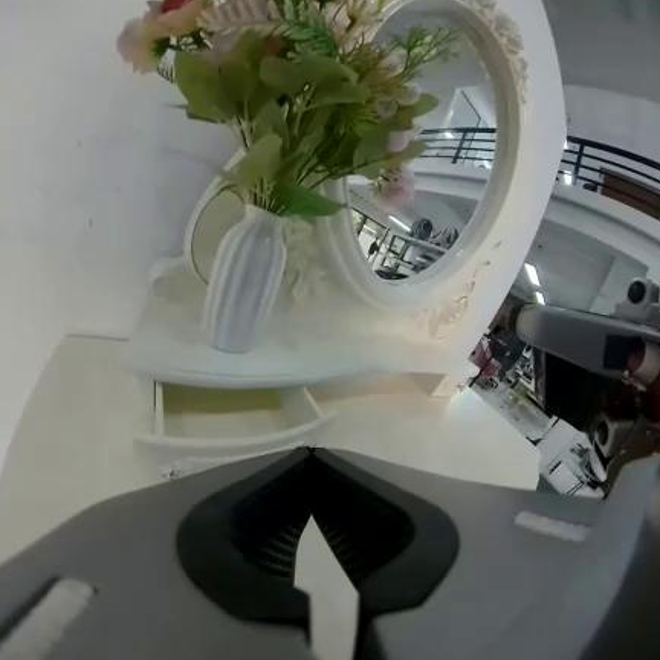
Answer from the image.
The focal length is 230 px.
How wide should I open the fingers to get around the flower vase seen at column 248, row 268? 2.2 in
